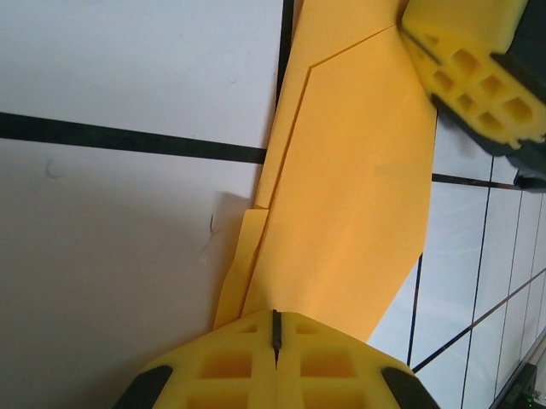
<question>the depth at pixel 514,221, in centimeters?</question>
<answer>Depth: 28.5 centimeters.</answer>
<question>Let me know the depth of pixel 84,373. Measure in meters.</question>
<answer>I'd say 0.064 meters.</answer>
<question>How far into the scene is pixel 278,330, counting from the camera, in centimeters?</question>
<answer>Roughly 7.9 centimeters.</answer>
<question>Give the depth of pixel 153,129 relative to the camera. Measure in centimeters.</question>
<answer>That's 6.8 centimeters.</answer>
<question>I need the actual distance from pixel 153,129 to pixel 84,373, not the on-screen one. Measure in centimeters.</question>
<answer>4.9 centimeters</answer>
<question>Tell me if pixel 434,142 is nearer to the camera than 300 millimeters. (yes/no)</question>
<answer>yes</answer>
